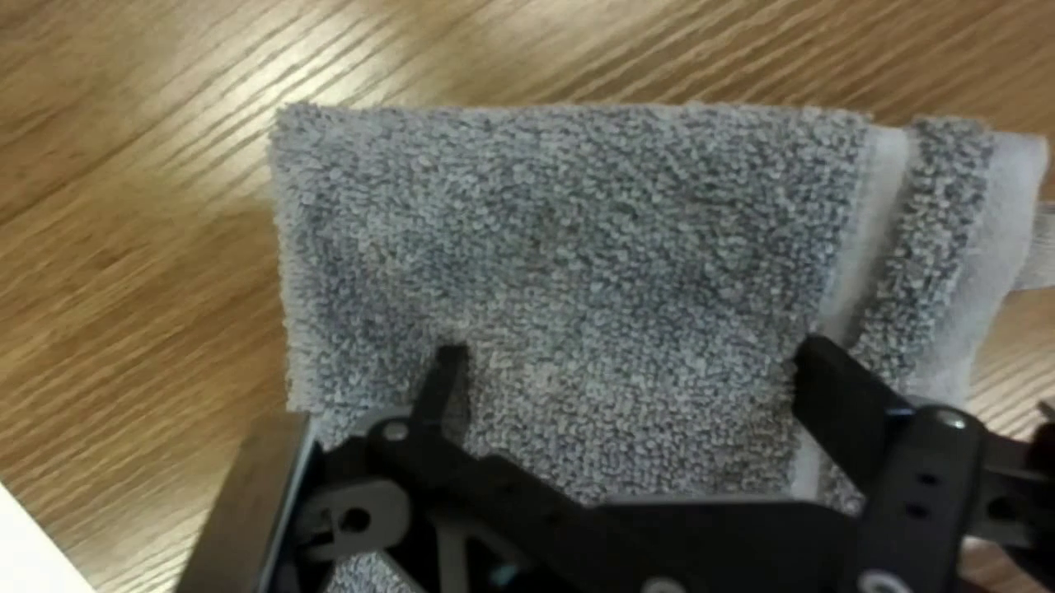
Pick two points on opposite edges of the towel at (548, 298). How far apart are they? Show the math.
Actual size: about 18.5 cm
Edge pixels: (281, 288), (994, 315)
Size in the image = sqrt((994 - 281)^2 + (315 - 288)^2) = 714 px
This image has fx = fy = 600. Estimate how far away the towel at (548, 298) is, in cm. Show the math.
Distance from the camera = focal length * actual size / size in the image = 600 * 18.5 / 714 = 15.5 cm
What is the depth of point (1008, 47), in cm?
16.0
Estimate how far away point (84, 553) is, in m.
0.191
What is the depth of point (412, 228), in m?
0.155
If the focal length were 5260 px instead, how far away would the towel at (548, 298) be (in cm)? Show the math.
Distance from the camera = focal length * actual size / size in the image = 5260 * 18.5 / 714 = 136.3 cm
